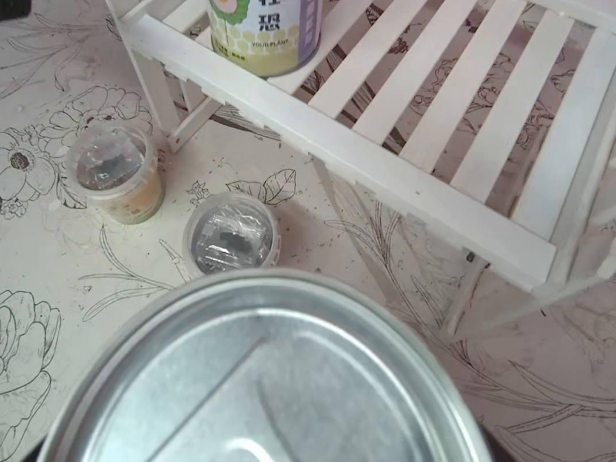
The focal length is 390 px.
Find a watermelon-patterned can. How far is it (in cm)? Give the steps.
Location: (265, 418)
Edge pixels: (65, 404), (464, 404)
Span in the image = 464 - 65 = 399 px
Actual span: about 6.9 cm
Depth = focal length * actual span / span in the image = 390 * 6.9 / 399 = 6.7 cm
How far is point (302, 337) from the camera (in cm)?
7.3
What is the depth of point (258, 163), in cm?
37.9
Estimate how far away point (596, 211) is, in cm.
18.3
